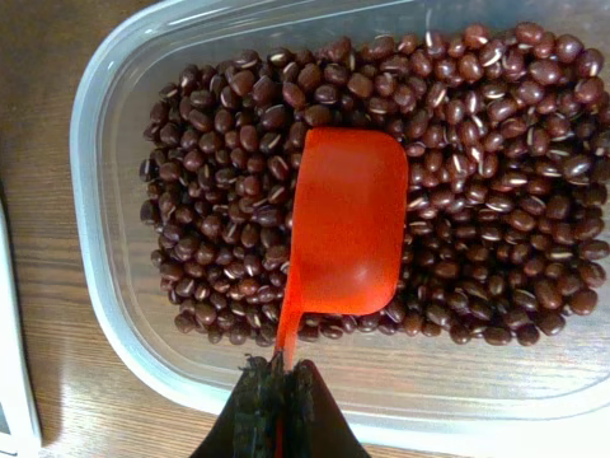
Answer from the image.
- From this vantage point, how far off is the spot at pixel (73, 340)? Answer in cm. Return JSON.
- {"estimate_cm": 23.5}
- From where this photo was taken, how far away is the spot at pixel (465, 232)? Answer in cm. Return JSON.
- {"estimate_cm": 13.2}
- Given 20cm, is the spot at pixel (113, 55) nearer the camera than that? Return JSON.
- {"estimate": true}
